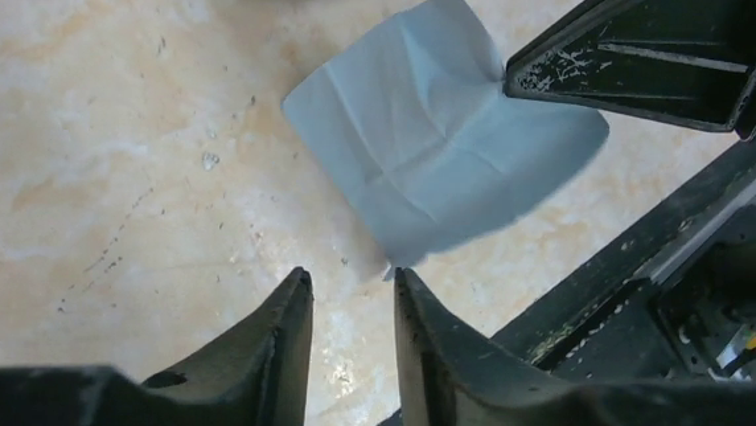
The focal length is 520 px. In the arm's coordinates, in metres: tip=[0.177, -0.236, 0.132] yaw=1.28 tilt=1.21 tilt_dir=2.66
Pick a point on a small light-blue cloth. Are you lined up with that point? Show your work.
Small light-blue cloth: at (439, 160)
Spot straight below the gripper: (248, 319)
Offset right in the picture ≈ 0.064 m
Offset up in the picture ≈ 0.066 m
Picture right, in the arm's axes = (cos(yaw), sin(yaw)) = (cos(1.28), sin(1.28)) = (0.287, 0.958)
Picture up, in the arm's axes = (-sin(yaw), cos(yaw)) = (-0.958, 0.287)
Move = offset right · picture right + offset up · picture up = 0.064 · (0.287, 0.958) + 0.066 · (-0.958, 0.287) = (-0.045, 0.080) m
Goal = tip + move = (0.177, -0.236) + (-0.045, 0.080) = (0.132, -0.156) m
Distance to move = √((-0.045)² + 0.080²) = 0.092 m
Lined up (within 0.02 m)? 0.092 ≥ 0.02, so no
